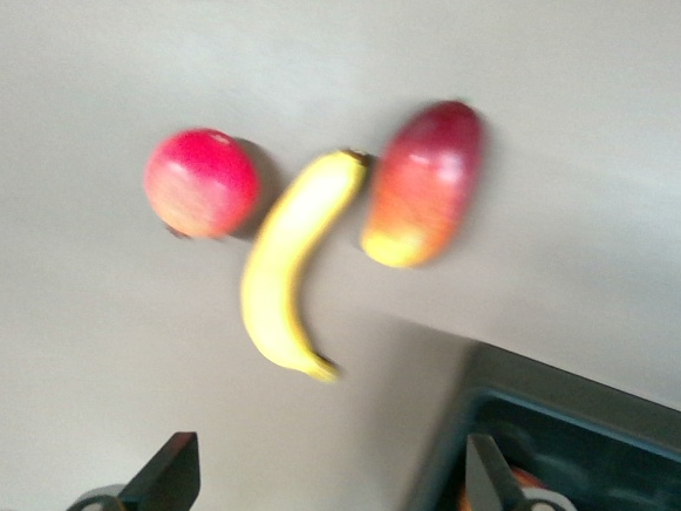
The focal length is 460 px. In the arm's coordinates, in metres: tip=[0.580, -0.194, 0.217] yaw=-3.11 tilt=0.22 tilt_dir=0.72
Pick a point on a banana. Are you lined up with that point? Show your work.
Banana: pixel (290, 270)
Going straight down, the gripper lands at: (394, 300)
Error right in the image ≈ -0.078 m
Error up in the image ≈ 0.031 m
Image right, in the arm's axes = (cos(yaw), sin(yaw)) = (cos(-3.11), sin(-3.11)) = (-1.000, -0.032)
Image up, in the arm's axes = (-sin(yaw), cos(yaw)) = (0.032, -1.000)
Move = error right · image right + error up · image up = -0.078 · (-1.000, -0.032) + 0.031 · (0.032, -1.000) = (0.079, -0.029) m
Goal = tip + move = (0.580, -0.194) + (0.079, -0.029) = (0.659, -0.223) m
Distance to move = √(0.079² + (-0.029)²) = 0.084 m
Lined up (within 0.02 m)? 0.084 ≥ 0.02, so no
